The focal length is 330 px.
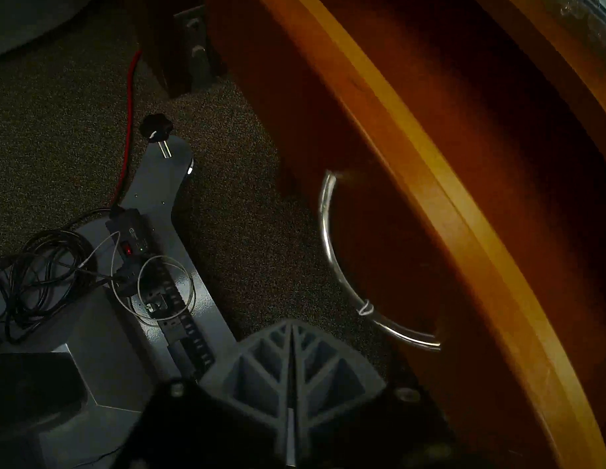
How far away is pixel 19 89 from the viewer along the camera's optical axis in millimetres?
741

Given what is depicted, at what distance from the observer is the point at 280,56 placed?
0.169 meters

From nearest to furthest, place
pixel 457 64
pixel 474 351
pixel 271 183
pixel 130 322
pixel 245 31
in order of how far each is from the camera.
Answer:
pixel 474 351, pixel 245 31, pixel 457 64, pixel 130 322, pixel 271 183

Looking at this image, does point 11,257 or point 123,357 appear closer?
point 123,357

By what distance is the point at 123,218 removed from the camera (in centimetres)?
55.7

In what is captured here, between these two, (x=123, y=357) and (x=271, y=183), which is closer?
(x=123, y=357)

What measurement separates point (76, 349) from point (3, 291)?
246 mm

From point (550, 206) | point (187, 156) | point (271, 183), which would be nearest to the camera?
point (550, 206)

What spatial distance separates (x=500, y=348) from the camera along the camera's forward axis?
0.120m

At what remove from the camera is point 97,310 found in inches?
18.79

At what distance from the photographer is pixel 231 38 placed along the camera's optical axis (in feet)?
0.706

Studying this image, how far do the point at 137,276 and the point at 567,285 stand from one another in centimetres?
52.8

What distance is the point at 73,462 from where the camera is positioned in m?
0.394

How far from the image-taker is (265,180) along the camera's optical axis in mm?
773

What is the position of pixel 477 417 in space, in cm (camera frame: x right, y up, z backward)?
(9.1, -9.4, -15.3)

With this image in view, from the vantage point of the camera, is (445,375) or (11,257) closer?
(445,375)

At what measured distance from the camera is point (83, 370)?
1.353ft

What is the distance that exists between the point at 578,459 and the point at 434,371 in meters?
0.084

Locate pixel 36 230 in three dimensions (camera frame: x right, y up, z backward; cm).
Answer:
(-60.1, 1.0, -64.6)

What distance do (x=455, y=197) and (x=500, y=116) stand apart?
0.192 metres

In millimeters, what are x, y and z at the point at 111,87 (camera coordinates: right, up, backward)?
(-507, 394, -785)

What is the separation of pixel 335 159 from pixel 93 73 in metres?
0.944

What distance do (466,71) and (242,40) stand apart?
0.203 m
